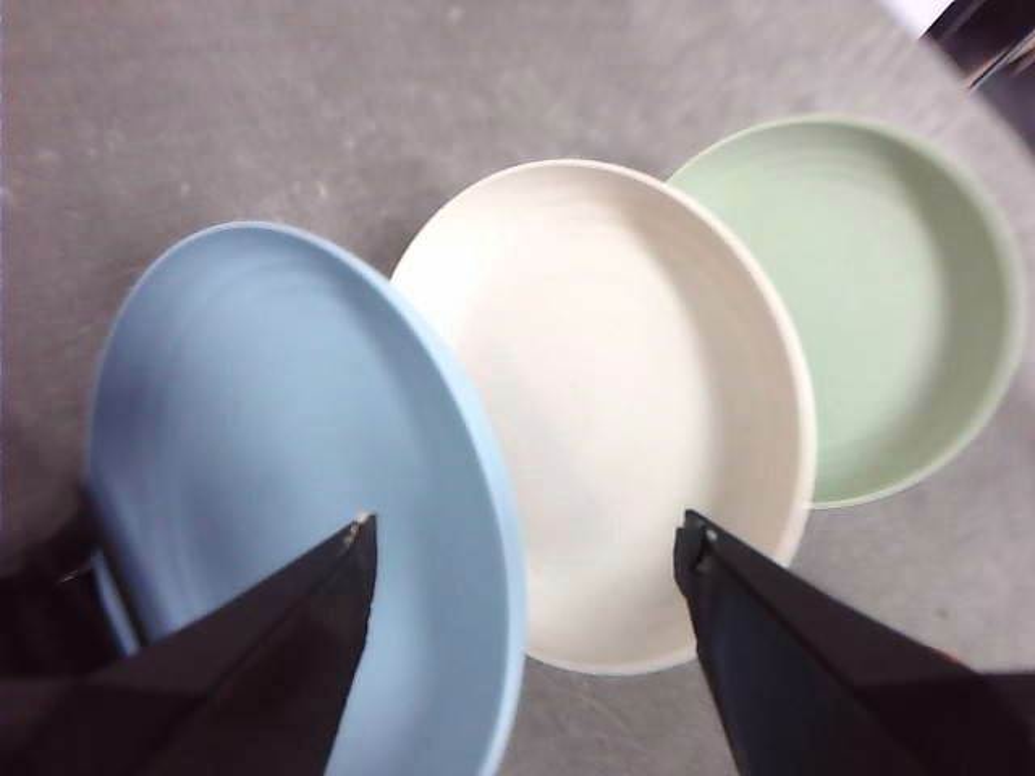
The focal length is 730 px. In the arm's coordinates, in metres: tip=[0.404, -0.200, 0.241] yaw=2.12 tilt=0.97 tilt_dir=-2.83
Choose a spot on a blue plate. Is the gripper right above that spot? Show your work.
Blue plate: pixel (278, 400)
Where the gripper would land: (412, 664)
Offset right in the picture ≈ -0.052 m
Offset up in the picture ≈ 0.083 m
Picture right, in the arm's axes = (cos(yaw), sin(yaw)) = (cos(2.12), sin(2.12)) = (-0.522, 0.853)
Picture up, in the arm's axes = (-sin(yaw), cos(yaw)) = (-0.853, -0.522)
Move = offset right * picture right + offset up * picture up = -0.052 * (-0.522, 0.853) + 0.083 * (-0.853, -0.522) = (-0.044, -0.088) m
New position = tip + move = (0.404, -0.200) + (-0.044, -0.088) = (0.360, -0.288) m
Length of the move = sqrt((-0.044)^2 + (-0.088)^2) = 0.098 m
Lined up (within 0.02 m)? 0.098 >= 0.02, so no
